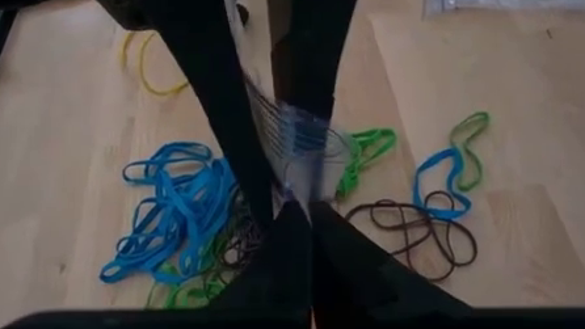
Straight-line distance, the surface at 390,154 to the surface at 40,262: 32.1 cm.
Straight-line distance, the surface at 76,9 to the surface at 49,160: 24.8 cm.
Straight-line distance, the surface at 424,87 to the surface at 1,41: 54.3 cm.
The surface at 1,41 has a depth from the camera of 54.4 cm.
